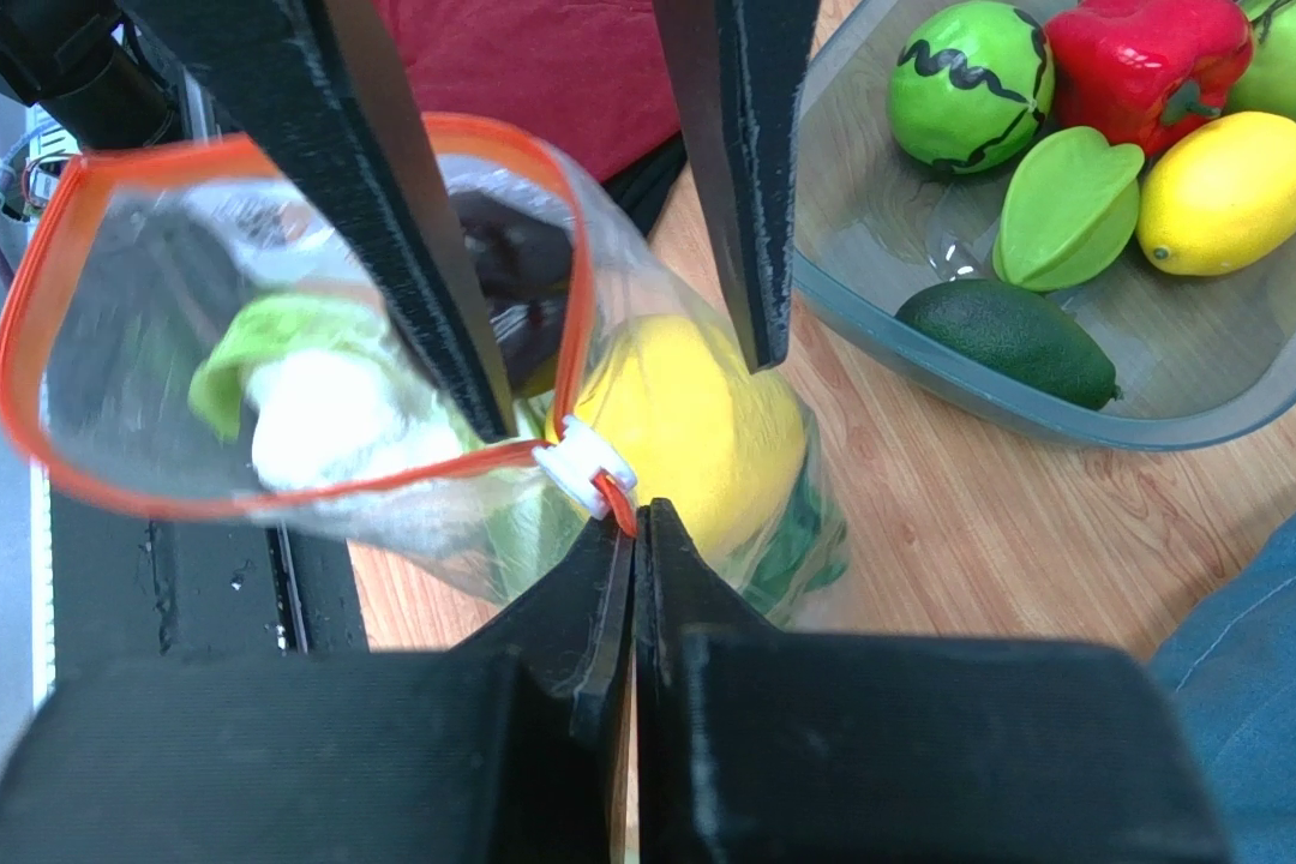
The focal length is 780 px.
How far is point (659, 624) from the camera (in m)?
0.086
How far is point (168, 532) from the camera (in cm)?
41.0
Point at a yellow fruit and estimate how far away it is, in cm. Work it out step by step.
Pixel: (1236, 181)
Opposite edges: (1190, 134), (1269, 251)
Span in the image = sqrt((1269 - 1190)**2 + (251 - 134)**2) = 141 px
Actual span ~ 6.6 cm
Distance from the camera = focal length * actual span / span in the image = 780 * 6.6 / 141 = 36.5 cm
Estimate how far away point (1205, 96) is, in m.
0.371
